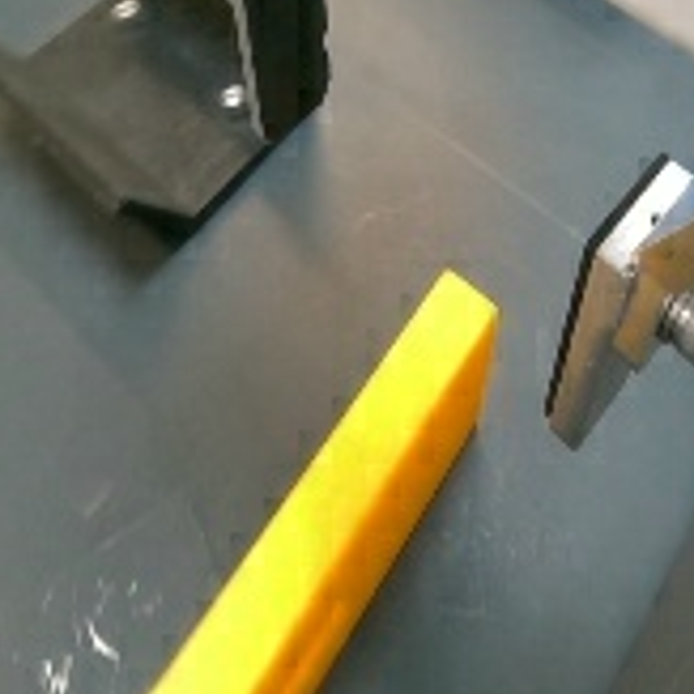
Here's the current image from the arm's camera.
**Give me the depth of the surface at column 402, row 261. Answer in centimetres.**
about 27.5 cm

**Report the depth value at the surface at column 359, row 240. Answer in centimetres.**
about 28.0 cm

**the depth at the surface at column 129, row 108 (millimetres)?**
about 310 mm

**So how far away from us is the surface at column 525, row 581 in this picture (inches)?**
about 8.5 in

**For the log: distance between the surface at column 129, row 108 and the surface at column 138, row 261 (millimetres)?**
about 63 mm

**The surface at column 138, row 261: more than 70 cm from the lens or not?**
no

